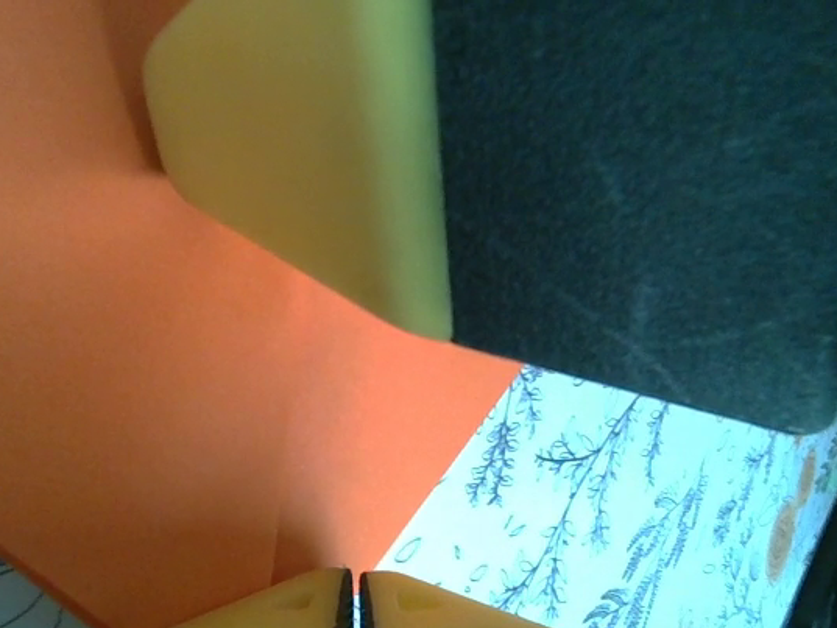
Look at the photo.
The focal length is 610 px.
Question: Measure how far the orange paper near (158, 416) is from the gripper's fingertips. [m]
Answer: About 0.043 meters

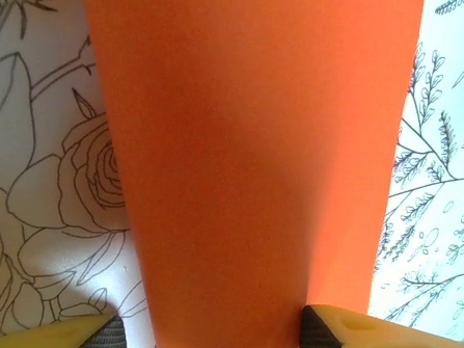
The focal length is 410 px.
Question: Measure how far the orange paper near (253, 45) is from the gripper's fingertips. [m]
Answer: About 0.062 meters

